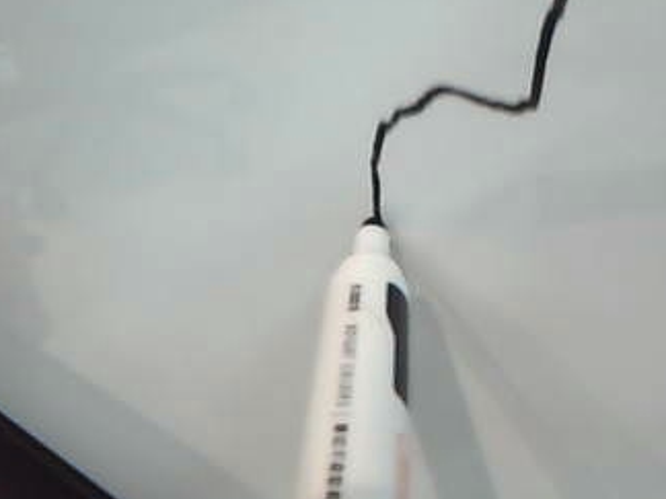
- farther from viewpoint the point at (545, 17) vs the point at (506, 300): The point at (506, 300).
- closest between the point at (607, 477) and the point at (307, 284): The point at (607, 477).
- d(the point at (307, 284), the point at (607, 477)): 8 cm.
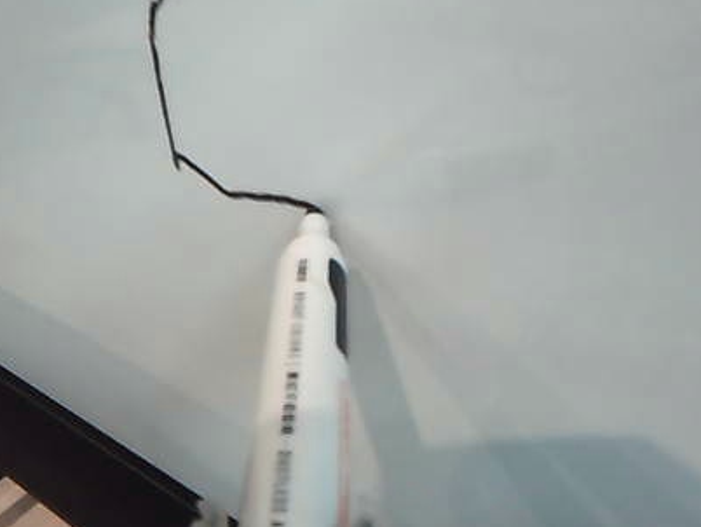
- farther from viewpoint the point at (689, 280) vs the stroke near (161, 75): The stroke near (161, 75).
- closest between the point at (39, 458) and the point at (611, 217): The point at (611, 217).
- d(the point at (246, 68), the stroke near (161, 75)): 3 cm.
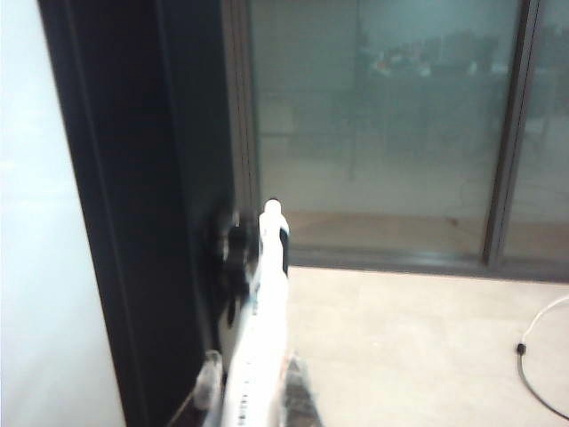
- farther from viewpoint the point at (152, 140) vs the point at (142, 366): The point at (142, 366).
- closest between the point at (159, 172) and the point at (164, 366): The point at (159, 172).
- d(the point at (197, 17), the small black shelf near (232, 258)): 6 cm.
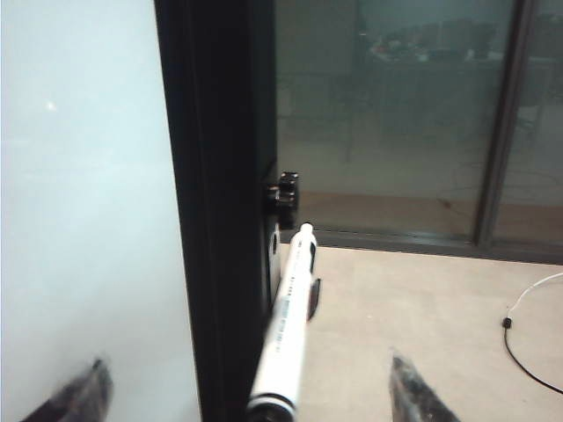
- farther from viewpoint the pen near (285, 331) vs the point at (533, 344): The point at (533, 344).
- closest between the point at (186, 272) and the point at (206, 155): The point at (206, 155).
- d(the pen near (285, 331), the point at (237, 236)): 4 cm.
